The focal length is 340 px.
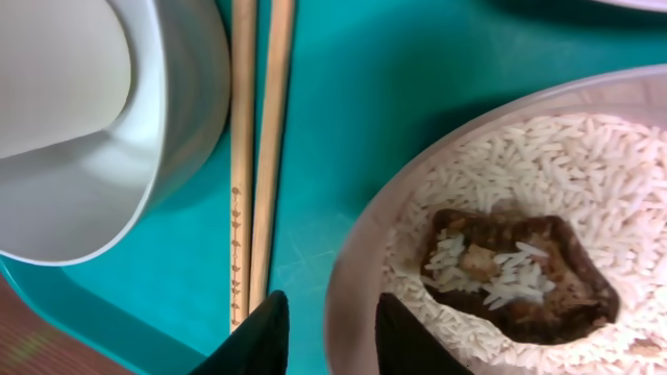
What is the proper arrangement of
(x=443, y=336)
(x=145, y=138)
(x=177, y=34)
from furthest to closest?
(x=145, y=138), (x=443, y=336), (x=177, y=34)

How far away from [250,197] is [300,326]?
0.194ft

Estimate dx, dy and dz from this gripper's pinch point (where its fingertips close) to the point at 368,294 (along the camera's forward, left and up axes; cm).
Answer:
(0.1, -1.1, 0.4)

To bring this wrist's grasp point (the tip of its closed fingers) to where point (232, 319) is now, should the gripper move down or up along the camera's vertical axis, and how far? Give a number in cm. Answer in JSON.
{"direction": "down", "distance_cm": 2.3}

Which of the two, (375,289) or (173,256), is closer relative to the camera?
(375,289)

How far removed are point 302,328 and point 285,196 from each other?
0.06 m

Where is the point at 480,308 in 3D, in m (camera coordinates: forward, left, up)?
(0.086, -0.039, -0.032)

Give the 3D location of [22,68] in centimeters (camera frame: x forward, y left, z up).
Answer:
(8.9, 8.1, 3.1)

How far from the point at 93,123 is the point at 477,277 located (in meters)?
0.14

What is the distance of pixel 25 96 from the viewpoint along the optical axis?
92mm

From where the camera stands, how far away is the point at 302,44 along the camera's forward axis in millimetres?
110

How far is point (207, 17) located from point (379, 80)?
0.06 m

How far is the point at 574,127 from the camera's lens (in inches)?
3.29

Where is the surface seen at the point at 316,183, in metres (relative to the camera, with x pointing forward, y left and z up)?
(0.122, 0.005, 0.001)

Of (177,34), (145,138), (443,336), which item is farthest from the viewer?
(145,138)

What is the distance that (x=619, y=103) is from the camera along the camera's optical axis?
0.247 ft

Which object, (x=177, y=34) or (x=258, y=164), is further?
(x=258, y=164)

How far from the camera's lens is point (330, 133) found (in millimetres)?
116

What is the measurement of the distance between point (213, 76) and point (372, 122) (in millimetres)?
52

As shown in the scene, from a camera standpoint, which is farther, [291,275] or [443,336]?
[291,275]

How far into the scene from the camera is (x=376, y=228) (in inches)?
3.72

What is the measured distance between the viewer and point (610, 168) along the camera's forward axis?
83 millimetres

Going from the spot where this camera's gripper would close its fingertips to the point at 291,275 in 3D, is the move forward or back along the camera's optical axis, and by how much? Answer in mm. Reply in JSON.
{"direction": "forward", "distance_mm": 41}

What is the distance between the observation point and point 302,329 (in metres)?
0.14

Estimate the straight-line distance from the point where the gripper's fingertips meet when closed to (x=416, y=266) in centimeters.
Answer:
2.9

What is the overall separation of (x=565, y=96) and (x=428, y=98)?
0.04 meters

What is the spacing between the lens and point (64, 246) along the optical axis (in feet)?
0.35
